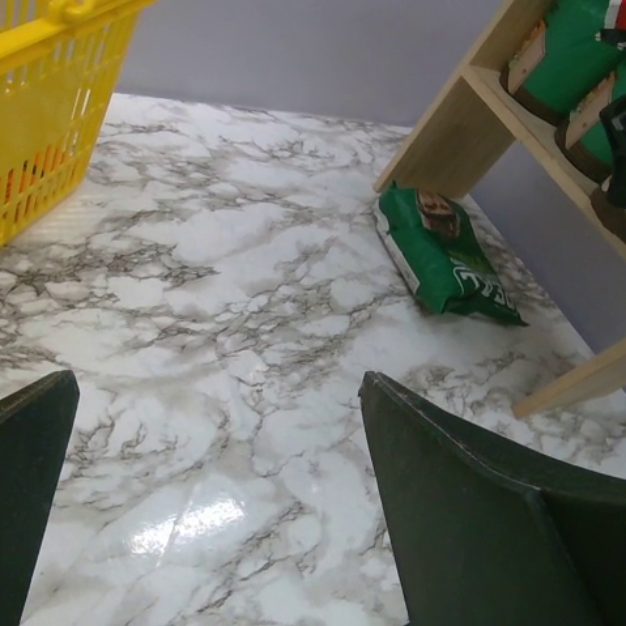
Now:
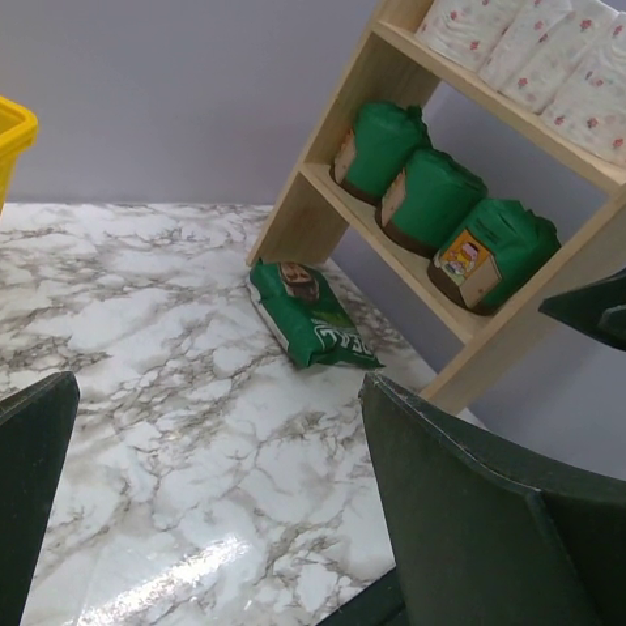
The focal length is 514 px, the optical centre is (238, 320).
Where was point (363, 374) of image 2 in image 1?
[500, 331]
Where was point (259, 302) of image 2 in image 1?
[387, 233]
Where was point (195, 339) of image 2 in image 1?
[312, 265]
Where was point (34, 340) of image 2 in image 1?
[137, 245]
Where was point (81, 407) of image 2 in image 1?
[182, 324]
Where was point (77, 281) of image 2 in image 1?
[187, 186]
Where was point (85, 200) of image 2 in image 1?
[201, 99]
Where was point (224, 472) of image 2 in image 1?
[334, 420]
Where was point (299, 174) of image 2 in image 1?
[461, 79]
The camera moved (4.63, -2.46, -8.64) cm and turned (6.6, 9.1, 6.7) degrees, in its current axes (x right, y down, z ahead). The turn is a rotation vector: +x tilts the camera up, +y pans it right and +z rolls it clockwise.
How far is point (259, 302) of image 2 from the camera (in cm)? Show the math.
In image 1: (387, 233)
Lens distortion: small
Corrected for the turn = (387, 233) rotated by (-6.6, -9.1, -6.7) degrees = (293, 283)
Shift in x = 293 - 259 = 34 px
Pixels from centre = 293 - 238 = 55 px
Depth = (focal length * move right - pixels from centre * move ahead) / shift = (514 * 4.63 - 55 * (-8.64)) / 34 = (2379.82 - (-475.2)) / 34 = 2855.02 / 34 = 84.0 cm
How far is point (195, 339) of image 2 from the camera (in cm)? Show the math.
In image 1: (312, 265)
Lens distortion: small
Corrected for the turn = (312, 265) rotated by (-6.6, -9.1, -6.7) degrees = (226, 321)
Shift in x = 226 - 195 = 31 px
Pixels from centre = 226 - 238 = -12 px
Depth = (focal length * move right - pixels from centre * move ahead) / shift = (514 * 4.63 - (-12) * (-8.64)) / 31 = (2379.82 - 103.68) / 31 = 2276.14 / 31 = 73.4 cm
